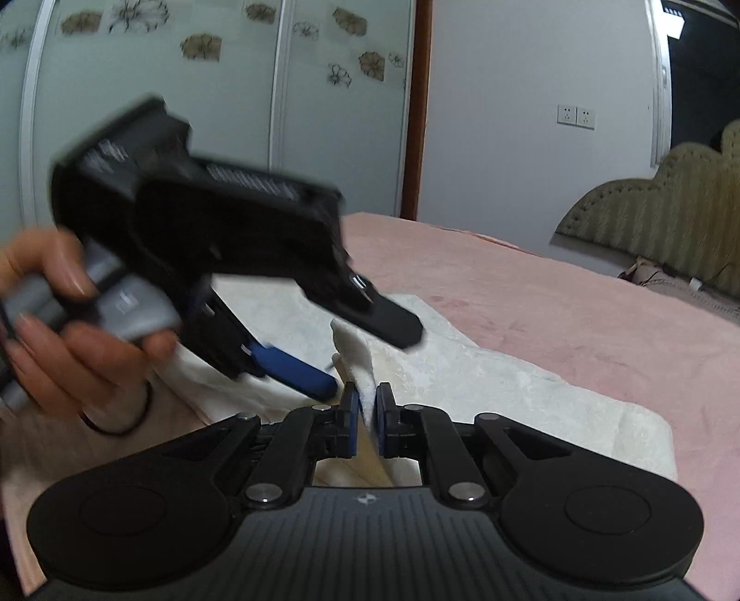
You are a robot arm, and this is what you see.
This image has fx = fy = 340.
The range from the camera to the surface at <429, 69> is 1.50 m.
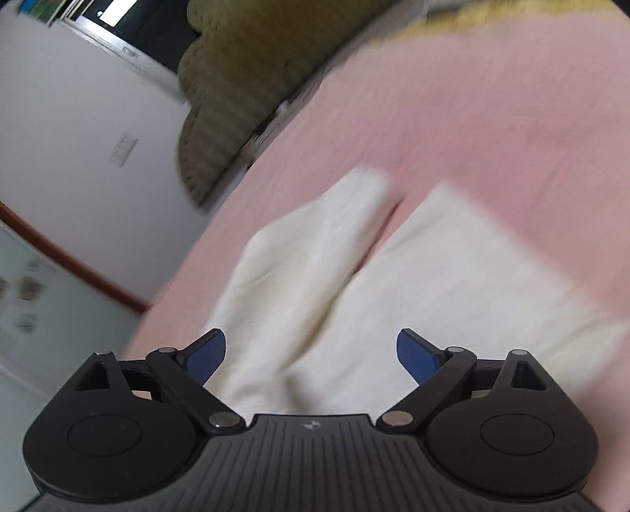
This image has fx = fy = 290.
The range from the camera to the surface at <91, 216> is 1.34 m.
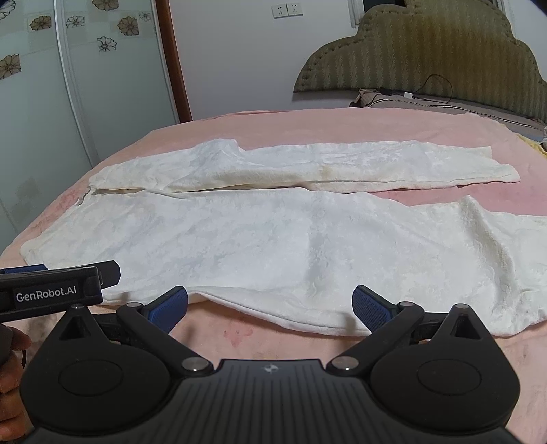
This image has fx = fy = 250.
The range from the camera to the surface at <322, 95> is 1.43 m.
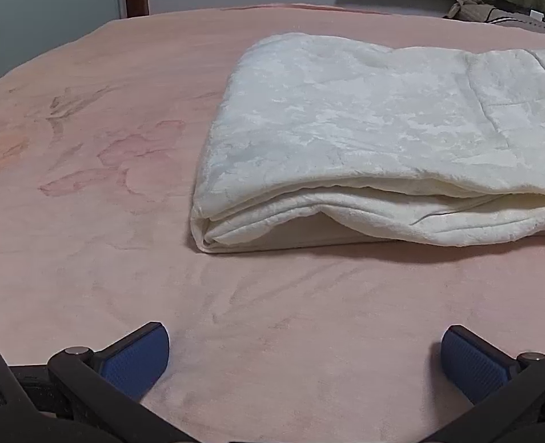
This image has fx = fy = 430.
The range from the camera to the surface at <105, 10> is 1.32 m.
